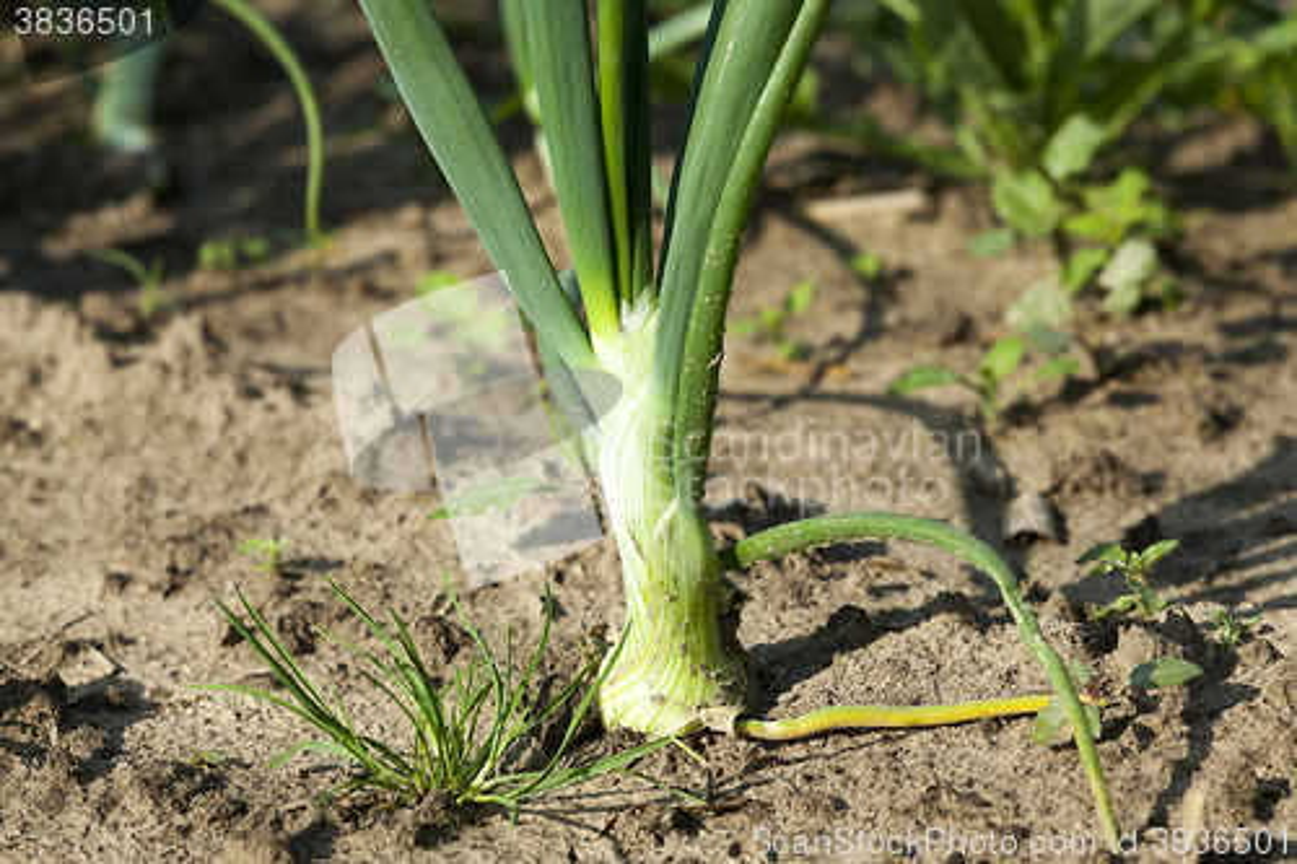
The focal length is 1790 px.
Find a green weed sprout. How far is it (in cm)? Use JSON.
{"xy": [437, 717], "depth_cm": 40.1}
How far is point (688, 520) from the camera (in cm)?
41.0
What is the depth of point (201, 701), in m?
0.461
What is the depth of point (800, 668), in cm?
45.6
